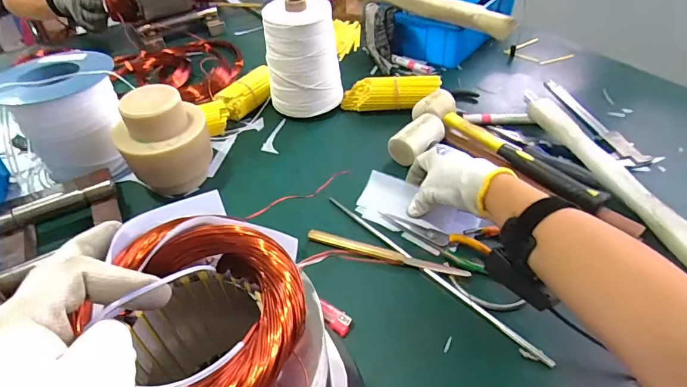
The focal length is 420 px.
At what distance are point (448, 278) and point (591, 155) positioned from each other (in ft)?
0.889

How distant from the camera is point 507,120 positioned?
644 millimetres

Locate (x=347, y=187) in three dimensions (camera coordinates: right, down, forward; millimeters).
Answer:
(6, -8, 564)

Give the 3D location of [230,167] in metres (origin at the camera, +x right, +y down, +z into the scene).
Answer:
(-0.164, -0.038, 0.609)

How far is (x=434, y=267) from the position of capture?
463 mm

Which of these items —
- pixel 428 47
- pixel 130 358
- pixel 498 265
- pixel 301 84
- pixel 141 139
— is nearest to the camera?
pixel 130 358

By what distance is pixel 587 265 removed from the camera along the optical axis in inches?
11.79

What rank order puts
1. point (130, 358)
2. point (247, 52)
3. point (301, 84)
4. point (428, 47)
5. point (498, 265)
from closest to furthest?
point (130, 358) → point (498, 265) → point (301, 84) → point (428, 47) → point (247, 52)

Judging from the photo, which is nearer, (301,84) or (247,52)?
(301,84)

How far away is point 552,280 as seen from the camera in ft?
1.071

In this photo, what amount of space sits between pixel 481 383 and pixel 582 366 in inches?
3.64

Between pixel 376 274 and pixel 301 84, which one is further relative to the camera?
pixel 301 84

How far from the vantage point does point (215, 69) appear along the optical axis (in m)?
0.783

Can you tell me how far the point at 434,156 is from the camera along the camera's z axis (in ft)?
1.579

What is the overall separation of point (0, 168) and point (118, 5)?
43.8 cm

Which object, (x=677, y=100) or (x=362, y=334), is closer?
(x=362, y=334)

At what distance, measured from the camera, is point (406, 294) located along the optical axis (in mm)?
444

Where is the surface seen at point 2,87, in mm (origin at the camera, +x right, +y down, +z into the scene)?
(-423, -132, 521)

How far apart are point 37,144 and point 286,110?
0.340 m

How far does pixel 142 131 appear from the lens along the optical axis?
0.526 m

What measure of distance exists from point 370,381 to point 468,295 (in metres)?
0.136

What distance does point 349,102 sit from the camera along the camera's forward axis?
694 millimetres

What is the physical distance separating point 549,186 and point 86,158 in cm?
61.0
